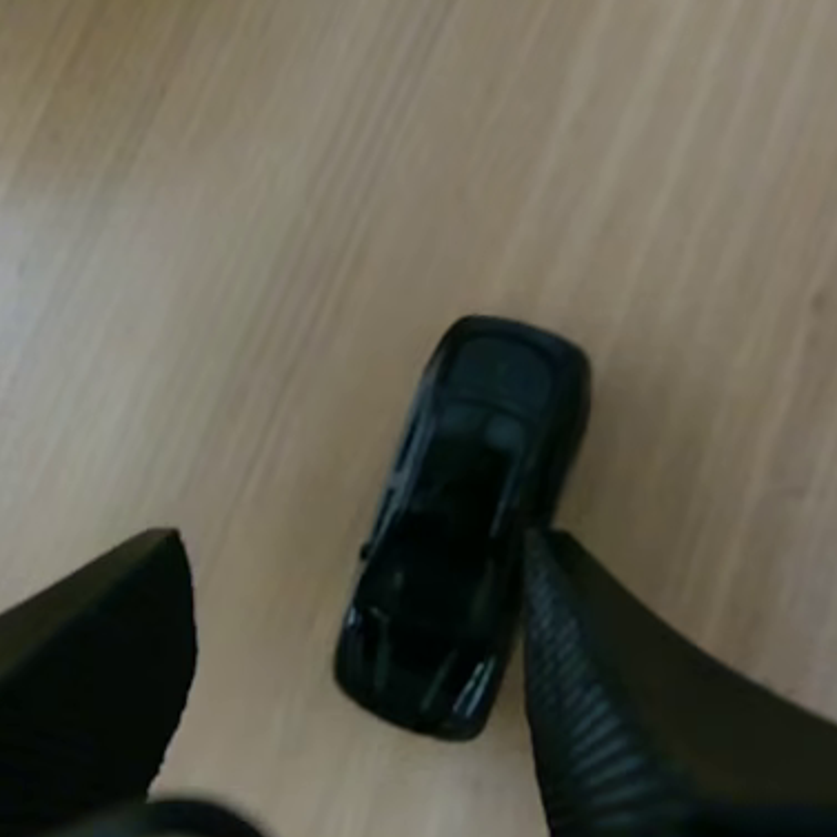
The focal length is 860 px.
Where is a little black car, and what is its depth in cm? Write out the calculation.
Location: (462, 538)
Endpoints: (395, 725), (526, 326)
Span in pixels = √((526 − 395)² + (725 − 326)²) = 420 px
Physical span ≈ 6.6 cm
Distance = focal length × physical span / span in pixels = 860 × 6.6 / 420 = 13.5 cm
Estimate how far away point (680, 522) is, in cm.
14.6
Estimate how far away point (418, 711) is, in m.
0.133
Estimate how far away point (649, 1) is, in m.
0.162
